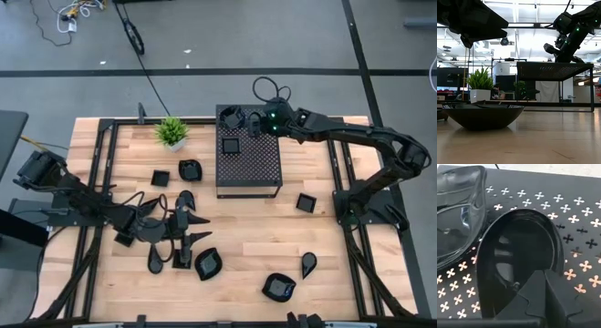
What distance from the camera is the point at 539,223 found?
0.13 m

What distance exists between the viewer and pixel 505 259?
0.14m

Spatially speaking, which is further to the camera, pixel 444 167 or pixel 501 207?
pixel 444 167

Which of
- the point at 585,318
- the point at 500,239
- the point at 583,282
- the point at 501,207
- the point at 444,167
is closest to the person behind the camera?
the point at 585,318

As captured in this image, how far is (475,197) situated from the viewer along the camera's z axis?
0.490 ft

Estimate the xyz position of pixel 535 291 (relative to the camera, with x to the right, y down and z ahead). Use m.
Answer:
(0.007, 0.018, 0.076)

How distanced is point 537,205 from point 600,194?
0.157 feet

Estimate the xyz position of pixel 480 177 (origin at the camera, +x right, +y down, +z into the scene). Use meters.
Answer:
(-0.030, -0.053, 0.149)

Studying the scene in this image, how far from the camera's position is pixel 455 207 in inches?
6.19

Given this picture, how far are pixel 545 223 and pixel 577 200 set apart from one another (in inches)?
1.36

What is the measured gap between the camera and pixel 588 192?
0.14 metres

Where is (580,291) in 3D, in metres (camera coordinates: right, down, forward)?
(0.039, 0.028, 0.118)

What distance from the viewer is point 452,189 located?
157 mm

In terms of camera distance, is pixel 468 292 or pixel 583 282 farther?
pixel 468 292

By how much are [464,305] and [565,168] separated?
142.3 centimetres

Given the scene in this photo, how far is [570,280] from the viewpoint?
0.12m

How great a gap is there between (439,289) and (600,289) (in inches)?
4.60

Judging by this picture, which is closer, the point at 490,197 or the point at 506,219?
the point at 506,219

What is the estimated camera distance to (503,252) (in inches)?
5.40

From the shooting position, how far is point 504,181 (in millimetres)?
173

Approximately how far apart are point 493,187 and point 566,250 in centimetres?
9.0

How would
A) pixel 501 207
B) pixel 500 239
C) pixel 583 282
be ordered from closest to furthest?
1. pixel 583 282
2. pixel 500 239
3. pixel 501 207
